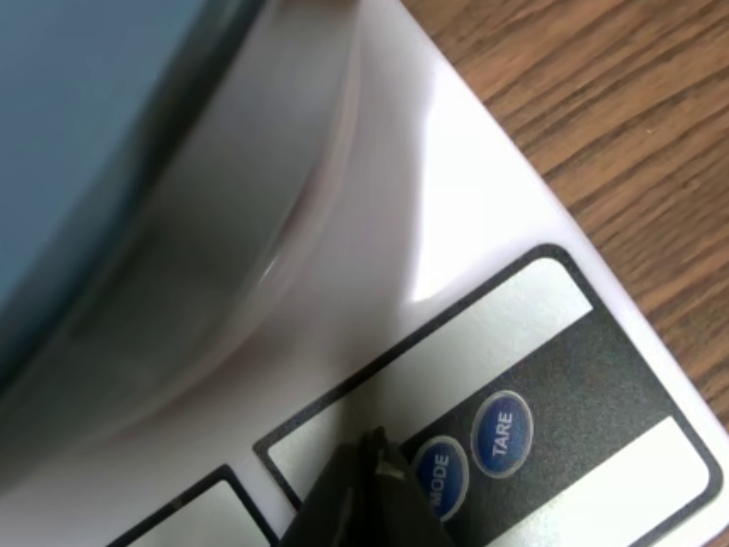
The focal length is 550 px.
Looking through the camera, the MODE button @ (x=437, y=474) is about 10.0 centimetres away.
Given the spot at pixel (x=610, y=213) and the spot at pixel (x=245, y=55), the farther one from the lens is the spot at pixel (x=610, y=213).
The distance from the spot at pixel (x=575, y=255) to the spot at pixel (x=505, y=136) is 2.6 centimetres.
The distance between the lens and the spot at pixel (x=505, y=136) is 10.6 centimetres.
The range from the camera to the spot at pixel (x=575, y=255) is 10.1 centimetres.
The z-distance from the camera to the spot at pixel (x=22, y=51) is 9.7 centimetres.
